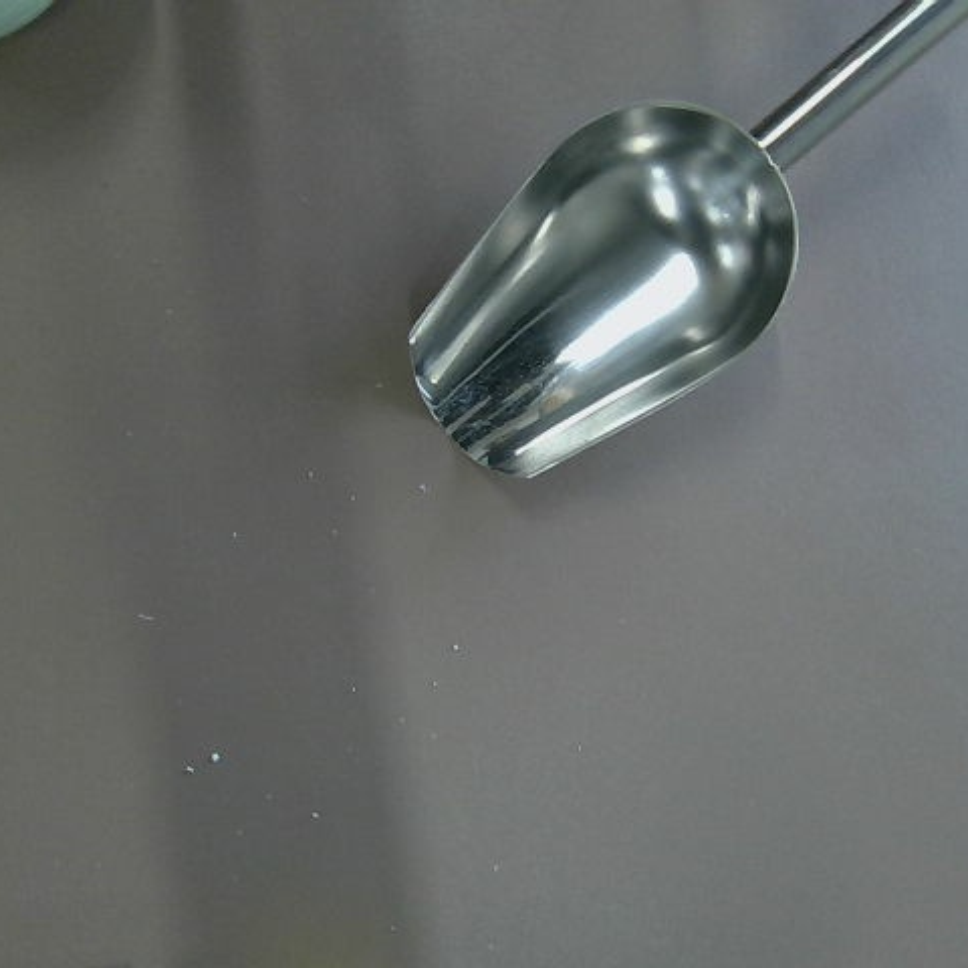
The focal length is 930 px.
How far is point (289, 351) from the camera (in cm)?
36.1
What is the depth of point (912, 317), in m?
0.359
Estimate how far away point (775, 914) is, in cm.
36.0
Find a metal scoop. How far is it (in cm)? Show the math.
Position in the image: (636, 263)
Endpoints: (611, 113), (785, 287)
Size in pixels = sqrt((785 - 611)^2 + (287 - 113)^2) = 246 px
Actual size ≈ 8.5 cm
Depth = focal length * actual size / size in pixels = 930 * 8.5 / 246 = 32.1 cm
